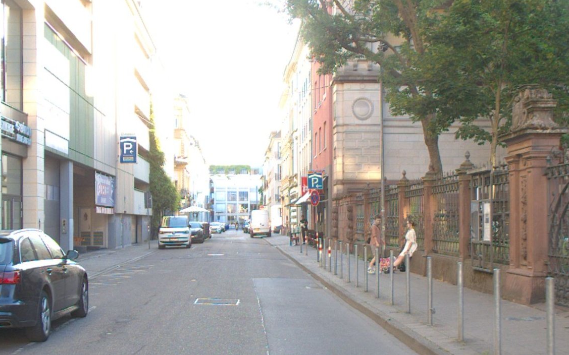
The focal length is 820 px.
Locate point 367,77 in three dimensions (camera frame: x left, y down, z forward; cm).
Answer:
(-405, -465, 4040)

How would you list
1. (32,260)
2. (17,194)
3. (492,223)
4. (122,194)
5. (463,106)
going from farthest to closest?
(122,194)
(17,194)
(463,106)
(492,223)
(32,260)

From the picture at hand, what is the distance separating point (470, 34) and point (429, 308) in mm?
8501

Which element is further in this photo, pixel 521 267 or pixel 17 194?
pixel 17 194

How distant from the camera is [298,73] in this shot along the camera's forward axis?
6578 cm

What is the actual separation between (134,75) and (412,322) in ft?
144

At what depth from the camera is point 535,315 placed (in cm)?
1218

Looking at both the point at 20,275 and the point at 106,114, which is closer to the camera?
the point at 20,275

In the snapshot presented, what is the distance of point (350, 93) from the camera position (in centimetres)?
4057

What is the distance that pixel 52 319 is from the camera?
36.5 ft

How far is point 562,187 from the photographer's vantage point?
527 inches

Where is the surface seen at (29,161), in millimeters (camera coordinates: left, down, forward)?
(8523, -523, 26997)

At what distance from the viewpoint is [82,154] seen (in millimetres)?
36173

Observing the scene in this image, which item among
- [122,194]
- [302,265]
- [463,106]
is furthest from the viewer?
[122,194]

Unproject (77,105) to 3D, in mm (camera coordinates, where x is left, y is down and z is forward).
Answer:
(8949, -2956, 35182)

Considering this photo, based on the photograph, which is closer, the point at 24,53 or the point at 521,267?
the point at 521,267

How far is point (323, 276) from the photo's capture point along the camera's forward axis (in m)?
23.4

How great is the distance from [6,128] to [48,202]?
27.0ft

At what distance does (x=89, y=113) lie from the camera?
38.0 m

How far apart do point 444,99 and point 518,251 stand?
798cm

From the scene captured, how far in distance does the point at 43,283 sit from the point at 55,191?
77.5ft

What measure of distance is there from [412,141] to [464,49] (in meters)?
21.2

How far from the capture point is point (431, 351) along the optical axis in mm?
9879
